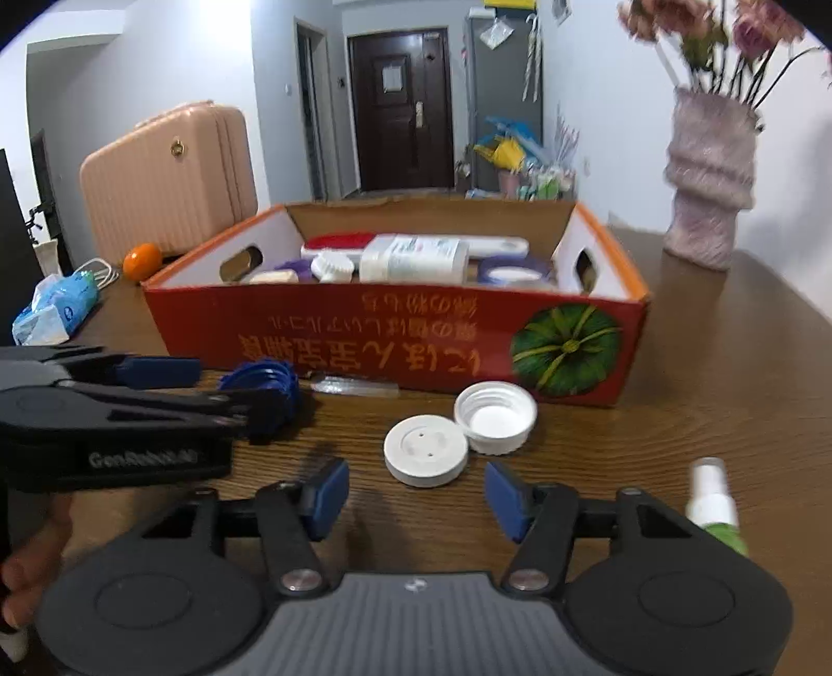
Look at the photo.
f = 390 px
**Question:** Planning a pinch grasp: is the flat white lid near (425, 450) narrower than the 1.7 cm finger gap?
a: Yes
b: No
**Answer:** b

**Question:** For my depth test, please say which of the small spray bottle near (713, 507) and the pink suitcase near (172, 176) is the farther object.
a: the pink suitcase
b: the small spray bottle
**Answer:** a

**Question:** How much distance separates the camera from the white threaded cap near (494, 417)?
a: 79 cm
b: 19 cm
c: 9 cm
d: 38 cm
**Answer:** b

